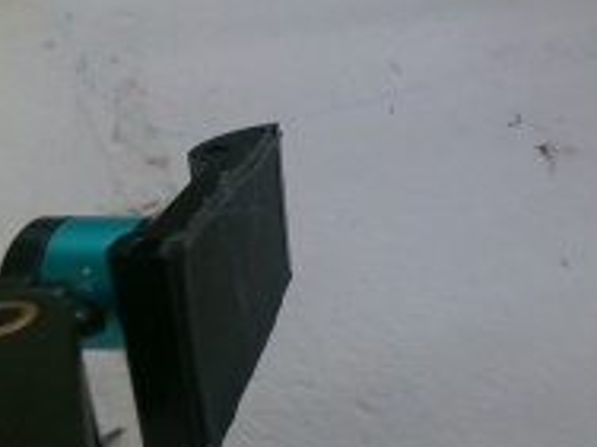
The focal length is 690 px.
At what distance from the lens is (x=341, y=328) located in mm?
161

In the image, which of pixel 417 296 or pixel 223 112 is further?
pixel 223 112

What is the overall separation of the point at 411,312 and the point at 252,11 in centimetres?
12.3

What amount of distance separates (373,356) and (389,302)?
15 mm

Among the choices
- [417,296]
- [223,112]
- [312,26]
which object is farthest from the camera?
[312,26]

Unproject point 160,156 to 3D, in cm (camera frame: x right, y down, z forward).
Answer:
(-3.5, -1.8, 18.9)

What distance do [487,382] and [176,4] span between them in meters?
0.156

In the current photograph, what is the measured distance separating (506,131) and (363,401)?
0.103 meters

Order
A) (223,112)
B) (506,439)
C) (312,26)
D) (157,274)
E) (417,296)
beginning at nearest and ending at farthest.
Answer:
1. (157,274)
2. (506,439)
3. (417,296)
4. (223,112)
5. (312,26)

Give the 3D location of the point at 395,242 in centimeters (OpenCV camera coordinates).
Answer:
(2.5, 0.5, 17.8)

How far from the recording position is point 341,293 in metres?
0.167

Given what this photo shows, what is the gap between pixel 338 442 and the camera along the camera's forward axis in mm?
145

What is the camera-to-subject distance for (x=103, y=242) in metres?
0.083

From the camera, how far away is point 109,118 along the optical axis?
0.196 meters

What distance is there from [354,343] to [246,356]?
0.228ft

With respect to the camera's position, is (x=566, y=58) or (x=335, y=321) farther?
(x=566, y=58)

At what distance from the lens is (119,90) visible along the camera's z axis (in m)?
0.203

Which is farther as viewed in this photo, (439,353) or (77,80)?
(77,80)

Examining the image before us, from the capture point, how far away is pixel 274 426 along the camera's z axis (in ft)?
0.479

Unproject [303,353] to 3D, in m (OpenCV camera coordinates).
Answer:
(0.002, 0.028, 0.157)

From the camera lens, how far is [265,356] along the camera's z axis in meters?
0.156

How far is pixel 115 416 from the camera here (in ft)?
0.424

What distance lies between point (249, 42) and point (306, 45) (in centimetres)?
1.8
